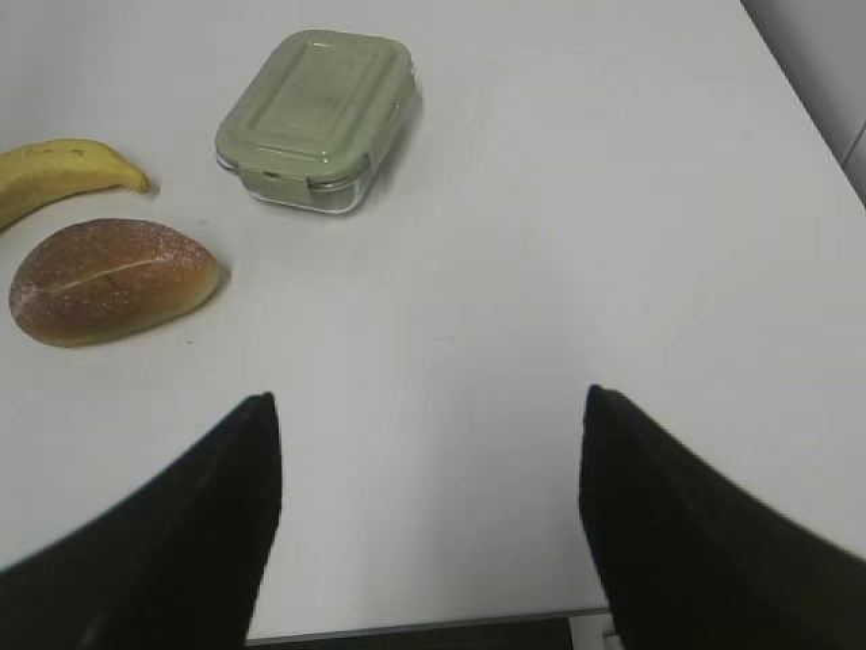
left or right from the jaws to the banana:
left
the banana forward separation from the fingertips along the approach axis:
35.0 cm
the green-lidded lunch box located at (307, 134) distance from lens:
41.4 cm
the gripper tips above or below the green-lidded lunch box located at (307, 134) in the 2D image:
below
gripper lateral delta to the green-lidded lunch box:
7.0 cm to the left
